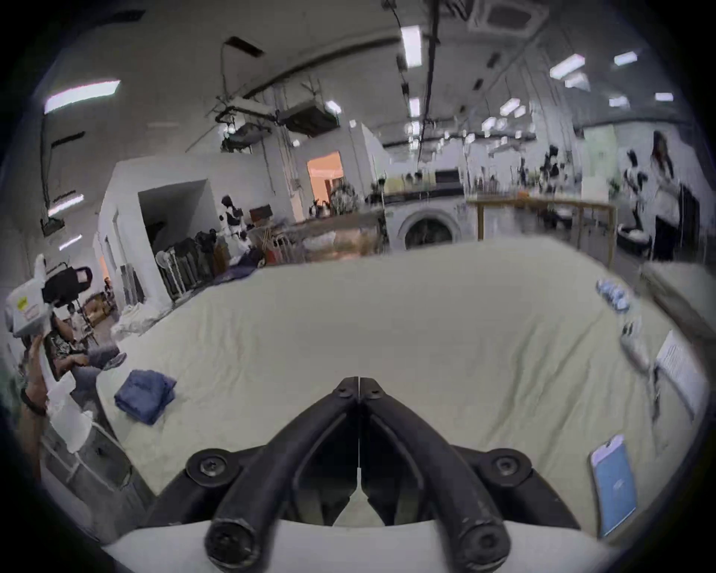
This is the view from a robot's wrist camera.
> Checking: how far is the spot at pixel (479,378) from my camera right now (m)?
It's 0.301 m away.
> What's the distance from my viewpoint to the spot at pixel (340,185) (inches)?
It's roughly 66.6 in from the lens.
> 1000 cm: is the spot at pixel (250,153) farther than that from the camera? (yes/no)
no
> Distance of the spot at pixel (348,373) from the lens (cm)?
Looks like 38.8 cm.
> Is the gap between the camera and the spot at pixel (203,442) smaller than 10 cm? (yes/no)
no
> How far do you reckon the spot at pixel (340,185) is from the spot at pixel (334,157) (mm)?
They're about 5143 mm apart.
